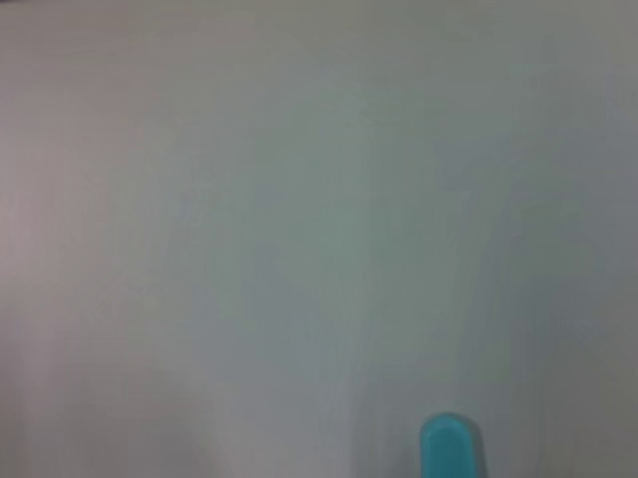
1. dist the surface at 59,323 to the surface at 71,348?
9 millimeters
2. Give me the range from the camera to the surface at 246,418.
190 millimeters
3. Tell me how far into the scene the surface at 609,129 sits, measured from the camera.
172 millimeters
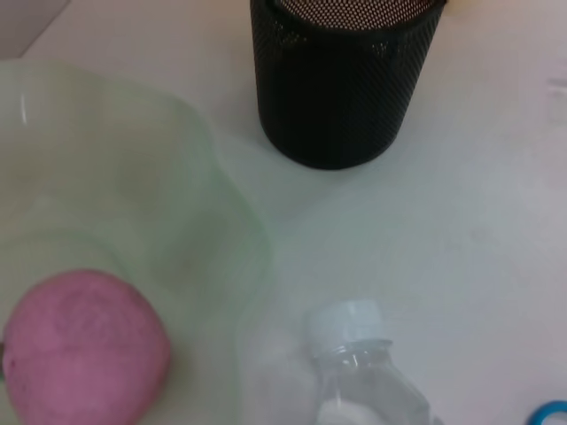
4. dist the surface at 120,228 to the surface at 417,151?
159 millimeters
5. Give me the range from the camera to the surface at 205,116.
298 millimeters
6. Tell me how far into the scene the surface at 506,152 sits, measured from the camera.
286 millimeters
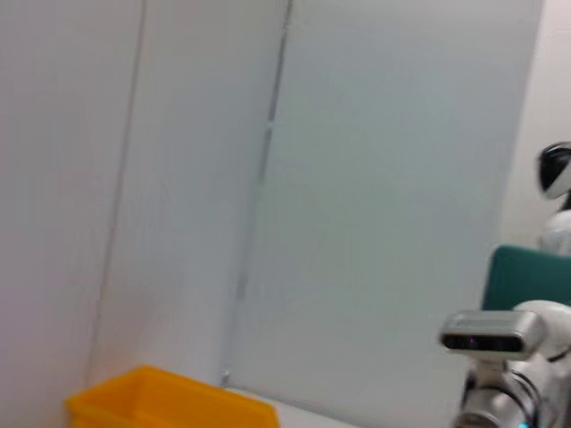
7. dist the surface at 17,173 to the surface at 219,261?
453 millimeters
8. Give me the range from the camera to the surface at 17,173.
458 millimeters
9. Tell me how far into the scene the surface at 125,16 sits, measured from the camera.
550 millimeters
